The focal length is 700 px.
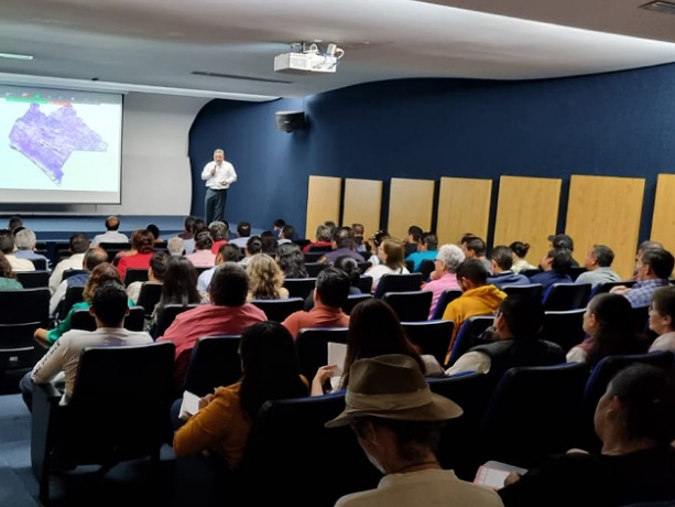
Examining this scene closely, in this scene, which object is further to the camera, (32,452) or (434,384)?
(32,452)

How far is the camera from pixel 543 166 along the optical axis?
919cm

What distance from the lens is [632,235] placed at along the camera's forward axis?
26.0ft

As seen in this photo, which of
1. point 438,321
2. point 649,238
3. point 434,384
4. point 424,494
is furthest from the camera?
point 649,238

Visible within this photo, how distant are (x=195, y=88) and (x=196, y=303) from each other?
9.69 meters

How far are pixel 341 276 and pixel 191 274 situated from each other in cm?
104

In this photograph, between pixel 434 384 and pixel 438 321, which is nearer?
pixel 434 384

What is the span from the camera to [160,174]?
1555 cm

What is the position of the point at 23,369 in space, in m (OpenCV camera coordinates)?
(-2.05, 0.76, 4.60)

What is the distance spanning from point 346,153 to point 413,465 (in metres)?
11.4

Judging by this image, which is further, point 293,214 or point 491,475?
point 293,214

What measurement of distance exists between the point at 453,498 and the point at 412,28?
18.4 ft

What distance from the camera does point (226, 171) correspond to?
1213cm

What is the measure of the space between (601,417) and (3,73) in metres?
12.6

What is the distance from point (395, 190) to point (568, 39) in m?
5.01

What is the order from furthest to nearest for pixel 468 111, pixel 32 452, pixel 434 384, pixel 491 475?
pixel 468 111 → pixel 32 452 → pixel 434 384 → pixel 491 475

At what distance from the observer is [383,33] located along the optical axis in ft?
21.9

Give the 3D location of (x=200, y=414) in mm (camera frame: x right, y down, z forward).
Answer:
(-468, 553, 2415)

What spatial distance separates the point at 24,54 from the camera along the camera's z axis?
953 cm

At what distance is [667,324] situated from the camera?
351 cm

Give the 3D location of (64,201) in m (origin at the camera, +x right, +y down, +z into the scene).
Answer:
(-5.24, -1.00, 13.50)

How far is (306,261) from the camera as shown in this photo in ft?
24.9

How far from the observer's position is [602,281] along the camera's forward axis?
18.8ft
